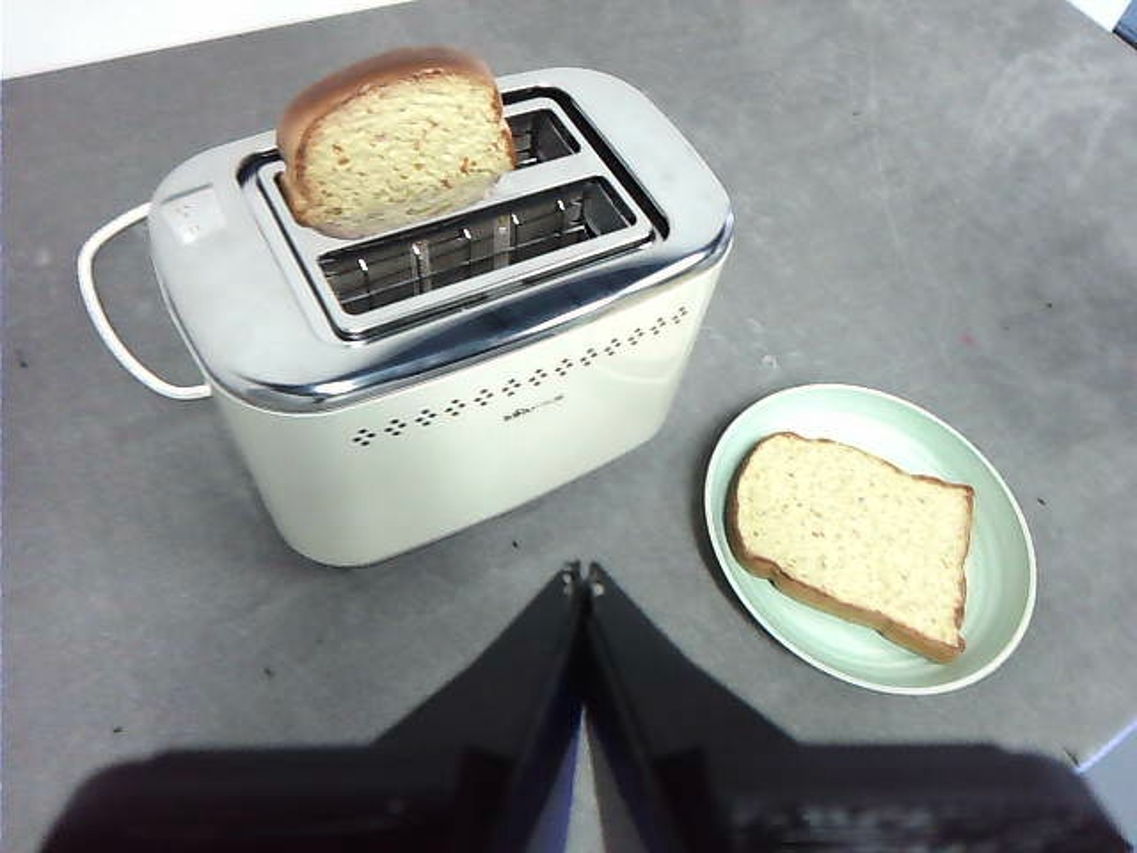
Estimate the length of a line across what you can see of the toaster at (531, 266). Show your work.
Actual size ≈ 24.8 cm
Edges: (203, 388), (726, 195)
Apparent size = √((726 − 203)² + (388 − 195)²) = 557 px
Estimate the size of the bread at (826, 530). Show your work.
Actual size ≈ 14.1 cm
Edges: (729, 498), (963, 577)
Apparent size = √((963 − 729)² + (577 − 498)²) = 247 px
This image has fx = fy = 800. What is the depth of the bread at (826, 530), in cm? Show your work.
Depth = focal length × actual size ÷ apparent size = 800 × 14.1 ÷ 247 = 45.7 cm
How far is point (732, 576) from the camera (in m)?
0.462
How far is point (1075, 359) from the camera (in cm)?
61.9
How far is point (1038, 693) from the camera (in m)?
0.472
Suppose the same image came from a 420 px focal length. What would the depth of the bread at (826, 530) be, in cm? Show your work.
Depth = focal length × actual size ÷ apparent size = 420 × 14.1 ÷ 247 = 24.0 cm
